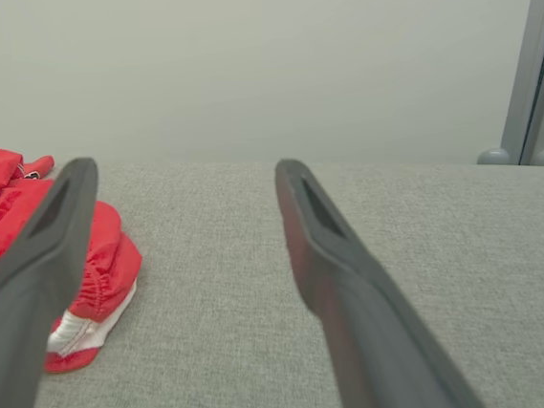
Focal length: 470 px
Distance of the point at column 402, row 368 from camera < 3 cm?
no

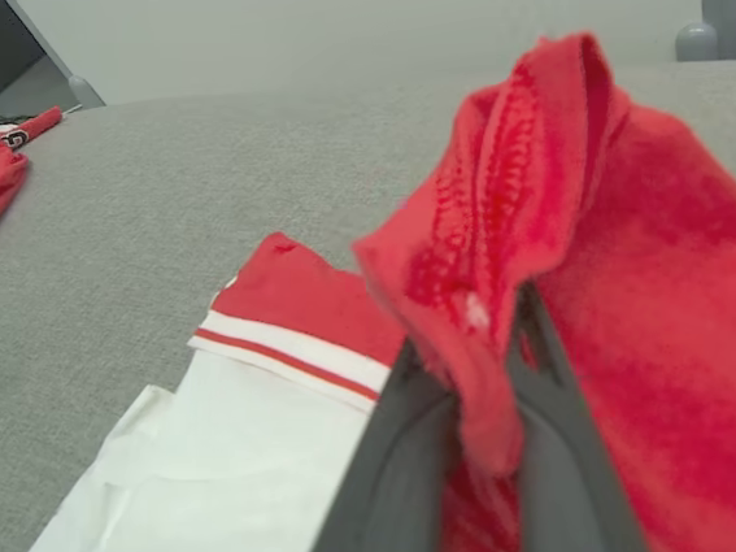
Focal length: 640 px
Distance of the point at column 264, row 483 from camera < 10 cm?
no

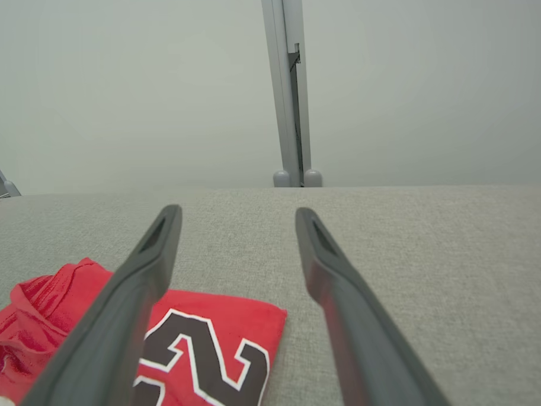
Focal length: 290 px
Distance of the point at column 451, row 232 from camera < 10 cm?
no

